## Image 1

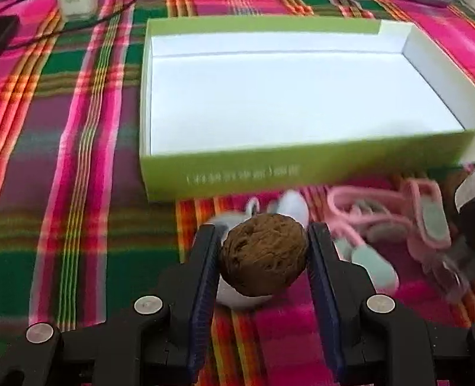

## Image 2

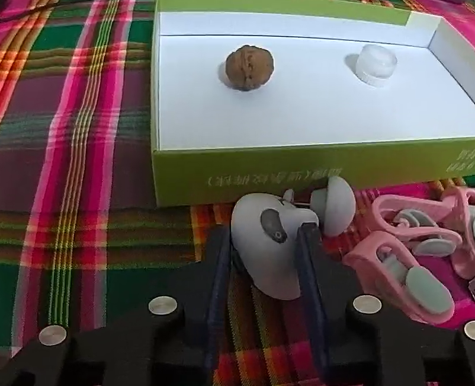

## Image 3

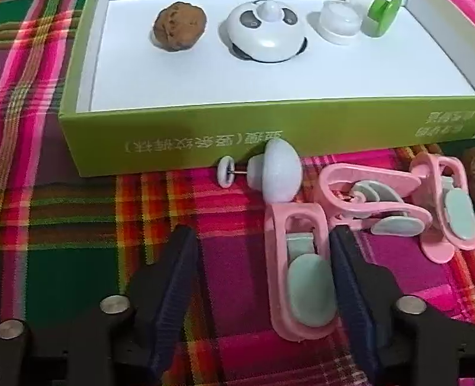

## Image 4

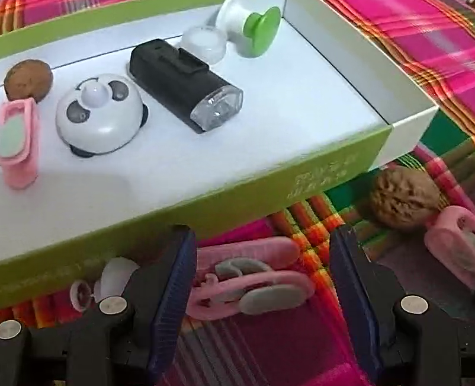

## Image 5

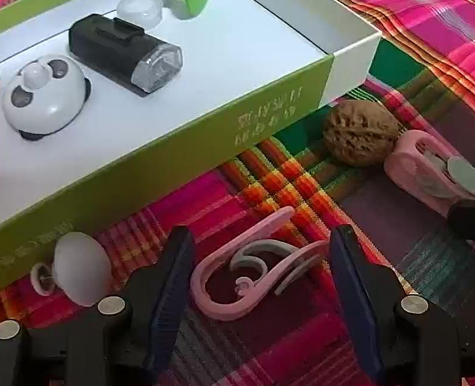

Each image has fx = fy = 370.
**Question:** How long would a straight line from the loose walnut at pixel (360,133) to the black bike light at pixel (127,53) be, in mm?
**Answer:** 113 millimeters

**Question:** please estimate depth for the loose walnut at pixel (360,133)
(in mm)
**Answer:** 140 millimeters

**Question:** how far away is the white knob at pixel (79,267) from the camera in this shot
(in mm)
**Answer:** 109 millimeters

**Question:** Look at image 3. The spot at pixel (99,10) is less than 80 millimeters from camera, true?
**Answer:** nope

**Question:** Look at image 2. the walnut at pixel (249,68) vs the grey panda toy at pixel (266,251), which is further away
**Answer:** the walnut

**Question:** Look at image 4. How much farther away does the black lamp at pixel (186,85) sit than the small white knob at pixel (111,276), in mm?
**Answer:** 57 millimeters

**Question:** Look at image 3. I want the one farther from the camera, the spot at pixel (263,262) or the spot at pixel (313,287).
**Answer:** the spot at pixel (263,262)

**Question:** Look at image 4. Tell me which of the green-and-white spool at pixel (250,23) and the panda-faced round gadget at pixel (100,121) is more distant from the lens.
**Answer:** the green-and-white spool

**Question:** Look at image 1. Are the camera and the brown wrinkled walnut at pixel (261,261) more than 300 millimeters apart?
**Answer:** nope

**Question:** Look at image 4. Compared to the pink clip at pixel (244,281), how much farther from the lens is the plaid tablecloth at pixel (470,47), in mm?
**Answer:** 138 millimeters

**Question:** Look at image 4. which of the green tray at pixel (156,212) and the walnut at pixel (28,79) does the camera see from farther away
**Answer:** the walnut

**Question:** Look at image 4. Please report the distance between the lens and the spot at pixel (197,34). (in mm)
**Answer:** 198 millimeters

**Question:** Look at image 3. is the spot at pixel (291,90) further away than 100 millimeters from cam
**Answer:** yep

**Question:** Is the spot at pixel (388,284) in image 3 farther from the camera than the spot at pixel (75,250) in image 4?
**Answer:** nope

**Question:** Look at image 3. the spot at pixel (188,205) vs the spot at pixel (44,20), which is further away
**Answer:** the spot at pixel (44,20)

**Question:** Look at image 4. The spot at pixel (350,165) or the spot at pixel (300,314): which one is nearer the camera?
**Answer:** the spot at pixel (300,314)

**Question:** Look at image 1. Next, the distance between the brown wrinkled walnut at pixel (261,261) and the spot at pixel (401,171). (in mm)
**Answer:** 148 millimeters

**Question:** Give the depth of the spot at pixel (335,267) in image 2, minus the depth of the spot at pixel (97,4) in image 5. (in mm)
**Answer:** -102 millimeters

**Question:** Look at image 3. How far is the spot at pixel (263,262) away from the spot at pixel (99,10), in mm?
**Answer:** 164 millimeters

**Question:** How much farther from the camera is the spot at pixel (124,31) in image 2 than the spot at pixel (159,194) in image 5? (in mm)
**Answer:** 98 millimeters

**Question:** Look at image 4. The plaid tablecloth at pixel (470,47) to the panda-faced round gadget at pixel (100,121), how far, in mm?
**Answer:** 312 millimeters

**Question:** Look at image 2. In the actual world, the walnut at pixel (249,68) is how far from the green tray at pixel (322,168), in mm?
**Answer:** 78 millimeters

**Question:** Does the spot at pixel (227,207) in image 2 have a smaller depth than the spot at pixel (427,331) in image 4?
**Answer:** nope

